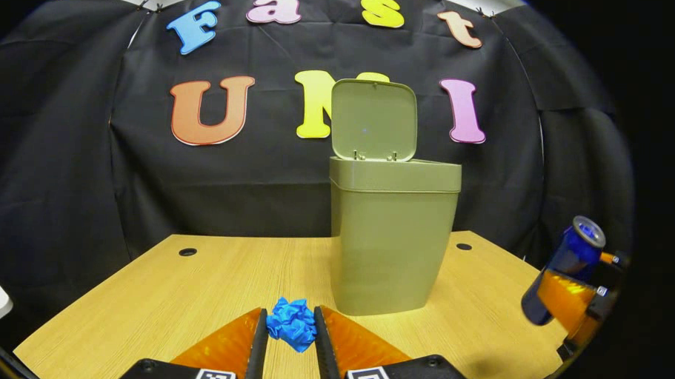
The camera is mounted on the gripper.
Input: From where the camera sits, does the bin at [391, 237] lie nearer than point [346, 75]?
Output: Yes
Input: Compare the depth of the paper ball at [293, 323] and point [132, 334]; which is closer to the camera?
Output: The paper ball at [293, 323]
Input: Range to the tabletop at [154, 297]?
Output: 27.9 centimeters
